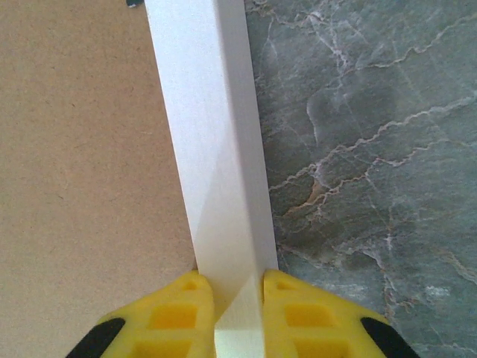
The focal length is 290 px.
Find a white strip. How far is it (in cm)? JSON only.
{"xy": [199, 35], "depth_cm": 7.3}
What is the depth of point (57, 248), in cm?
14.2
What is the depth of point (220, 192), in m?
0.082
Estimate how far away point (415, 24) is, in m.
0.076
